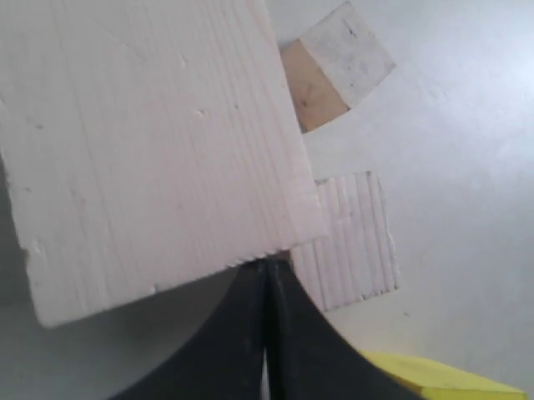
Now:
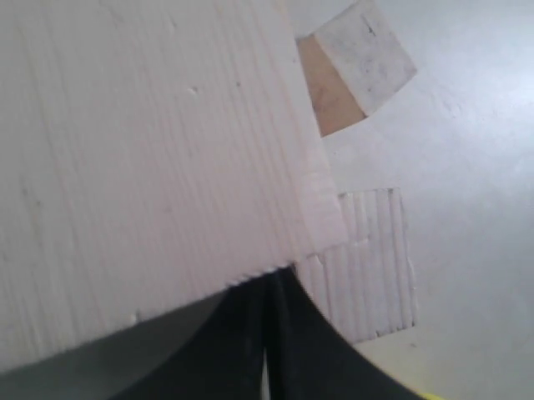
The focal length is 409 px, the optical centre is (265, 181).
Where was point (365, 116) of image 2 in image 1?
[349, 108]
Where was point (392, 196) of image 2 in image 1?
[370, 177]
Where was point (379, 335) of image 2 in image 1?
[365, 298]
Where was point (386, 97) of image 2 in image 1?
[367, 90]
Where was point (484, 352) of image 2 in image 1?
[473, 320]
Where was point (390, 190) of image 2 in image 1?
[368, 172]
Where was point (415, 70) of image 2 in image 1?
[394, 65]
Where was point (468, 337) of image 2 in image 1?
[457, 306]
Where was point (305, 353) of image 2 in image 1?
on the gripper
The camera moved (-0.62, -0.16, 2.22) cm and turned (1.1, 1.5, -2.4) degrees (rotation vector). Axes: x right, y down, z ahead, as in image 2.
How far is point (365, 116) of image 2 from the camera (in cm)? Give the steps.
Match in image 1: (349, 108)
Lens distortion: small
Corrected for the turn = (349, 108) rotated by (-1.1, -1.5, 2.4) degrees = (340, 120)
Parallax in x = 340 - 365 = -25 px
Pixels from centre = 340 - 265 = 75 px
Depth = (focal length * move right - pixels from centre * move ahead) / parallax = (409 * (-0.62) - 75 * 2.22) / (-25) = (-253.58 - 166.5) / (-25) = -420.08 / (-25) = 16.8 cm
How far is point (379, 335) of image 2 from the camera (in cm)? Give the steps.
Match in image 1: (365, 298)
Lens distortion: small
Corrected for the turn = (365, 298) rotated by (-1.1, -1.5, 2.4) degrees = (349, 310)
Parallax in x = 349 - 379 = -30 px
Pixels from centre = 349 - 265 = 84 px
Depth = (focal length * move right - pixels from centre * move ahead) / parallax = (409 * (-0.62) - 84 * 2.22) / (-30) = (-253.58 - 186.48) / (-30) = -440.06 / (-30) = 14.7 cm
